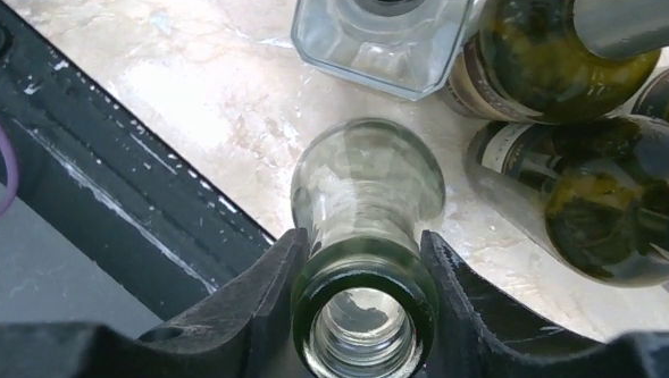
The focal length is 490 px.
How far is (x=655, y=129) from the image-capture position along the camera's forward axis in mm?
188

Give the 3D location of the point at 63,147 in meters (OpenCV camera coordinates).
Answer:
(-0.215, -0.033, 0.404)

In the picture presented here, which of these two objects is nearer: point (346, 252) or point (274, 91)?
point (346, 252)

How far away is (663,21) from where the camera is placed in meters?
0.12

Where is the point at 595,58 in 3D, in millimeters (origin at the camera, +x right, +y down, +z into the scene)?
(92, -46, 166)

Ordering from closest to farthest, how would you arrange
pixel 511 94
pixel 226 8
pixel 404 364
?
pixel 404 364, pixel 511 94, pixel 226 8

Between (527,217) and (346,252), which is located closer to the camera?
(346,252)

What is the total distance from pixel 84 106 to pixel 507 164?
0.33 m

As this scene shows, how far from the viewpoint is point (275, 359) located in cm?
7.4

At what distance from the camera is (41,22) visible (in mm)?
394

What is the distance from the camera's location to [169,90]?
1.295ft

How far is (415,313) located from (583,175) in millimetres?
128

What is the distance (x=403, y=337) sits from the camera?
0.327ft

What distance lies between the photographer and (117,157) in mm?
402

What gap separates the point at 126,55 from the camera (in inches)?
15.47

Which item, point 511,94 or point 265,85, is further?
point 265,85

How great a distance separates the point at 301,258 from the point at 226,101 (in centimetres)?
28.6

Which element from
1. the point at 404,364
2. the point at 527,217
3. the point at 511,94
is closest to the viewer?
the point at 404,364

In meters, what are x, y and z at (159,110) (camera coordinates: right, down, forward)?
(-0.137, -0.062, 0.398)

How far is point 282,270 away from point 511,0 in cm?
14.0

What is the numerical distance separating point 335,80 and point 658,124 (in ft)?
0.79

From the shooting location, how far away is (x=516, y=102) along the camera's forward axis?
199mm

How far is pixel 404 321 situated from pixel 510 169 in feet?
0.57
